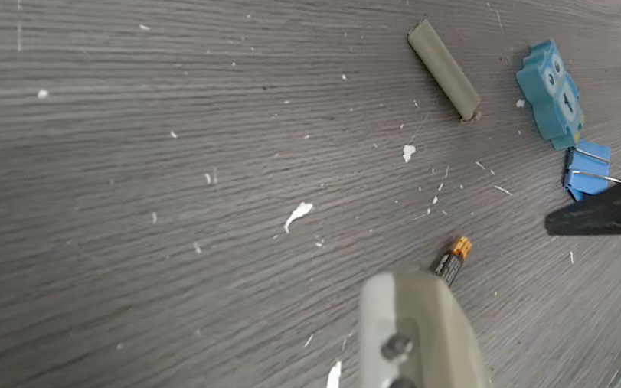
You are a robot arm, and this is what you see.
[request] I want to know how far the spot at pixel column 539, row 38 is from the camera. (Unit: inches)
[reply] 15.0
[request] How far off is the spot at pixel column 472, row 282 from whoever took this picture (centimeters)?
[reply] 27.1
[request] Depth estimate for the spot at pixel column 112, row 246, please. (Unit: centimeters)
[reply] 16.7
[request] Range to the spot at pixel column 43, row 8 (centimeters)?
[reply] 16.5
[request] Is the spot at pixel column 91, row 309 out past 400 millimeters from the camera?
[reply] No.
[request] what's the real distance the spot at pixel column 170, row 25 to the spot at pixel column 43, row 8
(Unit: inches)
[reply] 1.4
